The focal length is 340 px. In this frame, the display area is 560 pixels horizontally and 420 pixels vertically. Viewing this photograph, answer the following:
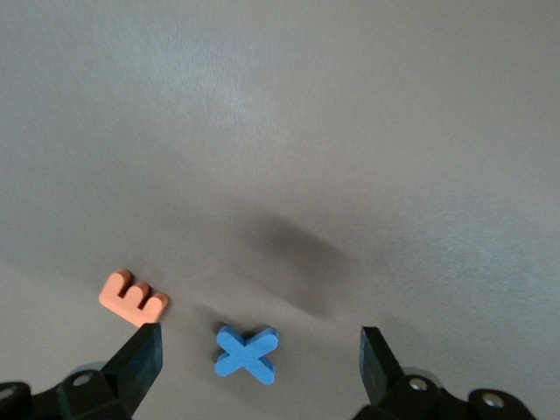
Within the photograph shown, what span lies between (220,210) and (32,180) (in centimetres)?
10.1

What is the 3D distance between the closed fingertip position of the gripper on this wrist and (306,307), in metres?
0.03

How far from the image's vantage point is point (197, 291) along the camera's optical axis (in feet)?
0.59

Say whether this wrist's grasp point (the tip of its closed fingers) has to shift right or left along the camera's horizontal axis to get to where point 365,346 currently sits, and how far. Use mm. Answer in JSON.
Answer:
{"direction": "right", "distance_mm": 44}

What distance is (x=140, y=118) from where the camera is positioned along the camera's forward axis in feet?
0.55

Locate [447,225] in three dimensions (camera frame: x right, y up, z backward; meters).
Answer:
(0.081, -0.006, -0.166)

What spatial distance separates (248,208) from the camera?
171 millimetres

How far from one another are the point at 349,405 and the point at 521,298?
10.6 cm

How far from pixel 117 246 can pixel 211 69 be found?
10.3 centimetres

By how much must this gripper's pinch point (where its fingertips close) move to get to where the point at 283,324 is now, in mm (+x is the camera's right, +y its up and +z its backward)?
(11, 3, -16)

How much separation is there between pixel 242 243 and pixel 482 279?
0.12 meters

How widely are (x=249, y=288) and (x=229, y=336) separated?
0.03 meters

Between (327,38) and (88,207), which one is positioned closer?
(327,38)

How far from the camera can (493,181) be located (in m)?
0.16

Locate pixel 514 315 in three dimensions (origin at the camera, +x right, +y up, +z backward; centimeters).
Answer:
(11.8, -5.2, -17.2)

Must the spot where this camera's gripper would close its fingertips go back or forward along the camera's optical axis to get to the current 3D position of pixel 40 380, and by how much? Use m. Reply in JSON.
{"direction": "forward", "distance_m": 0.031}

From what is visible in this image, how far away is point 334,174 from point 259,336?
3.64 inches

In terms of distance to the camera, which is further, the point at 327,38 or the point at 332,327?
the point at 332,327

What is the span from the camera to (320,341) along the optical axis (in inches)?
7.11

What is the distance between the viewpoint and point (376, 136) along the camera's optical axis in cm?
16.2

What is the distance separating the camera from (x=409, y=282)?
0.17m

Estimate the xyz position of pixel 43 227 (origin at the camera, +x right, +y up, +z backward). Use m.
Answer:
(-0.128, -0.007, -0.180)

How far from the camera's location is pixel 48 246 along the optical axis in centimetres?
18.2

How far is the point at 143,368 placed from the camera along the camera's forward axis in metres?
0.13
